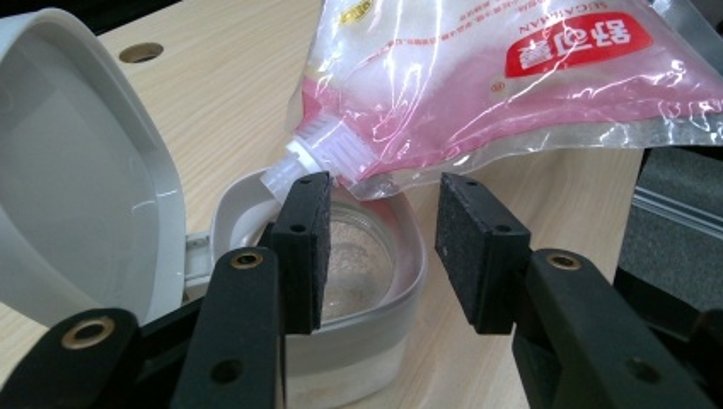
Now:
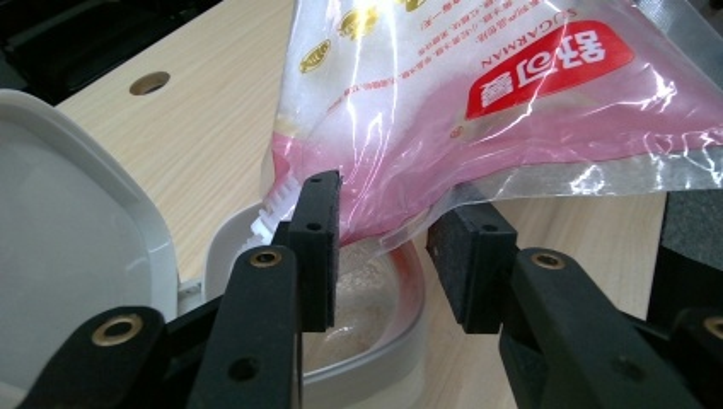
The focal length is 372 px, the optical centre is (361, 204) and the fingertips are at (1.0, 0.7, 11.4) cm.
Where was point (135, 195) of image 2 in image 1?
[153, 141]
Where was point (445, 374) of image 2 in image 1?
[428, 344]
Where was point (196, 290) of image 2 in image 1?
[204, 243]
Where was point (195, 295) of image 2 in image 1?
[202, 247]
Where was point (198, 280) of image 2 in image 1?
[207, 233]
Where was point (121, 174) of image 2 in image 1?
[144, 117]
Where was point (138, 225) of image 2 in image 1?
[151, 174]
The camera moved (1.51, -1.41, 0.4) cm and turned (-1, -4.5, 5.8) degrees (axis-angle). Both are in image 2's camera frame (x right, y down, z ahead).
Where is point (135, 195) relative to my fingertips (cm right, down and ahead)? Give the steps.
Match in image 1: (153, 141)
Lens distortion: small
Without the rotation = (153, 141) rotated by (1, 4.5, -5.8) degrees = (184, 156)
Shift in x = 184 − 135 = 49 px
Pixels from centre = 184 − 361 = -177 px
Depth = (focal length × move right − pixels from centre × move ahead) / shift = (372 × 1.51 − (-177) × 0.4) / 49 = (561.72 − (-70.8)) / 49 = 632.52 / 49 = 12.9 cm
Right of the camera = (x − centre x) × depth / focal length = (135 − 361) × 12.9 / 372 = -7.8 cm
Down from the camera = (y − centre y) × depth / focal length = (195 − 204) × 12.9 / 372 = -0.3 cm
Offset = (right, down, depth) − fingertips = (-7.8, -0.3, 12.9) − (1.0, 0.7, 11.4) = (-8.8, -1.0, 1.5) cm
Between the fingers? no
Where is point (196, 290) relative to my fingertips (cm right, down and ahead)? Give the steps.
Match in image 1: (204, 243)
Lens distortion: small
Without the rotation = (204, 243) rotated by (1, 4.5, -5.8) degrees = (242, 249)
Shift in x = 242 − 196 = 46 px
Pixels from centre = 242 − 361 = -119 px
Depth = (focal length × move right − pixels from centre × move ahead) / shift = (372 × 1.51 − (-119) × 0.4) / 46 = (561.72 − (-47.6)) / 46 = 609.32 / 46 = 13.2 cm
Right of the camera = (x − centre x) × depth / focal length = (196 − 361) × 13.2 / 372 = -5.9 cm
Down from the camera = (y − centre y) × depth / focal length = (290 − 204) × 13.2 / 372 = 3.1 cm
Offset = (right, down, depth) − fingertips = (-5.9, 3.1, 13.2) − (1.0, 0.7, 11.4) = (-6.9, 2.4, 1.8) cm
Between the fingers? no
